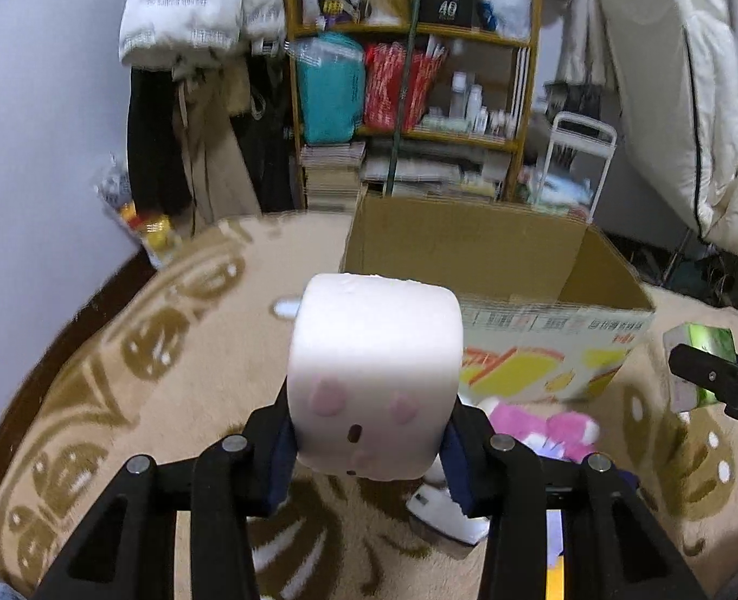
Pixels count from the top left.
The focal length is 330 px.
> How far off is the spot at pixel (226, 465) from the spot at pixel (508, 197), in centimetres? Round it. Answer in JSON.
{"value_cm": 109}
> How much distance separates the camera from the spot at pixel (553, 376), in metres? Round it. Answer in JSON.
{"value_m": 0.23}
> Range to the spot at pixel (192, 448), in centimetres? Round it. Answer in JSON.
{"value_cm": 22}
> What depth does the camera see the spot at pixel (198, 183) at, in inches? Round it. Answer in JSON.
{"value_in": 36}
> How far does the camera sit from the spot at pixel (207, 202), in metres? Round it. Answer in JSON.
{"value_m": 0.97}
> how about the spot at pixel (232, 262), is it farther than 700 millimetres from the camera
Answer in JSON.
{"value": false}
